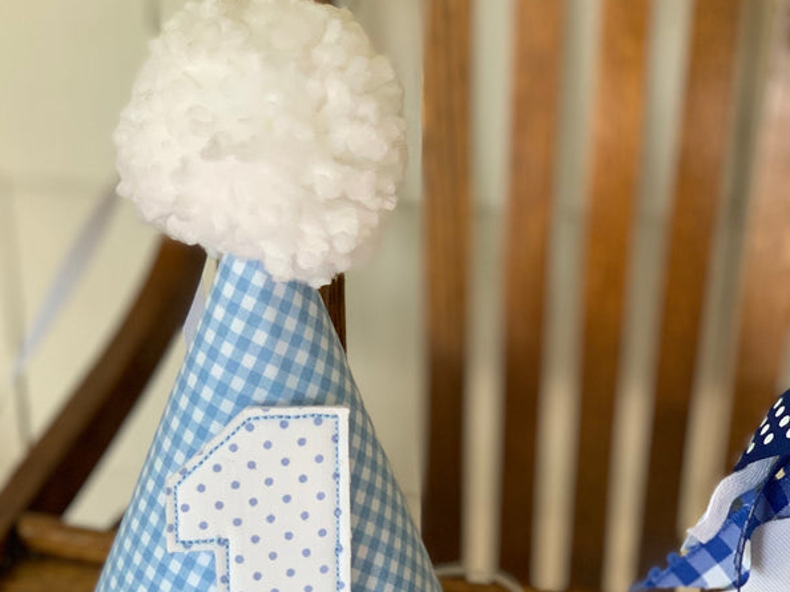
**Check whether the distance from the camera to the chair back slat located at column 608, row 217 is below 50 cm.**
no

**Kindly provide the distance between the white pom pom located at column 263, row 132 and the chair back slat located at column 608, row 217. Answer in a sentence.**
It's about 35.8 cm.

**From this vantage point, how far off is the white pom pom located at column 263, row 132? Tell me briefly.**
Roughly 42.8 cm from the viewpoint.

